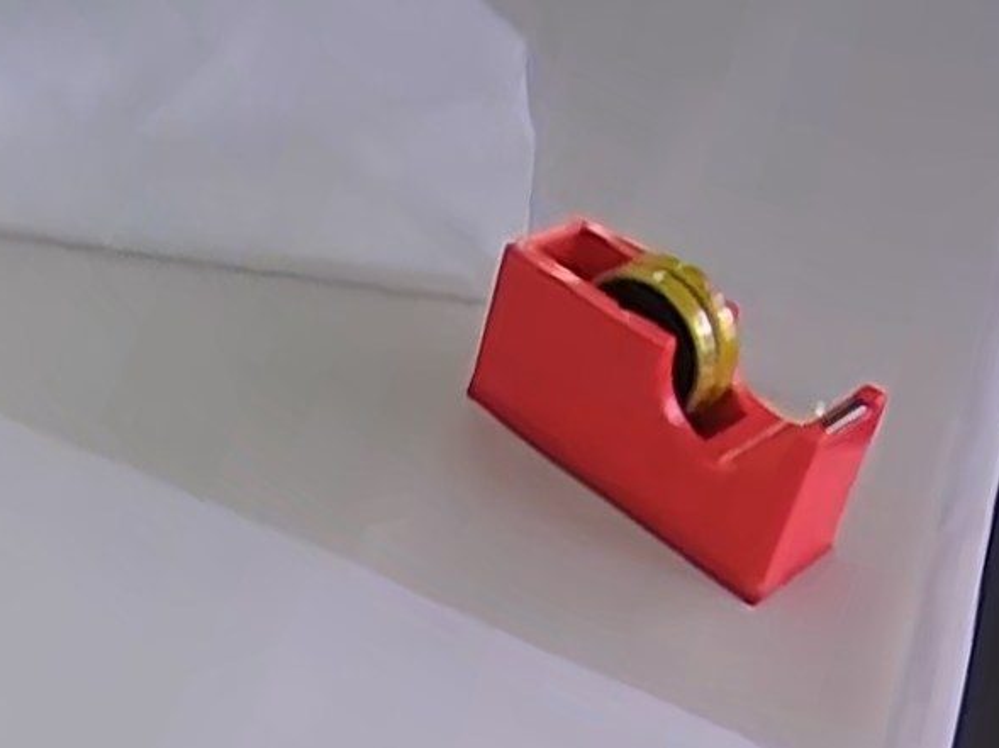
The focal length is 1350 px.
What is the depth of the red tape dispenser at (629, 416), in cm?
72.7
